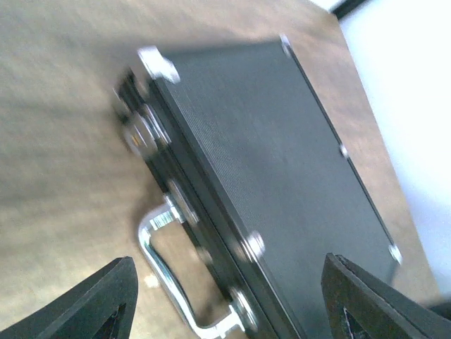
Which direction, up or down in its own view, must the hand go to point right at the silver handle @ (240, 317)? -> down
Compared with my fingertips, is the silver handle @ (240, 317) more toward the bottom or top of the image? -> bottom
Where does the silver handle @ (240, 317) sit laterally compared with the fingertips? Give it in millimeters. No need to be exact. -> 9 to the right
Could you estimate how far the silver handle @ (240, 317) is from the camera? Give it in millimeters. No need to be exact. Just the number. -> 213
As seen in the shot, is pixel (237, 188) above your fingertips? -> yes
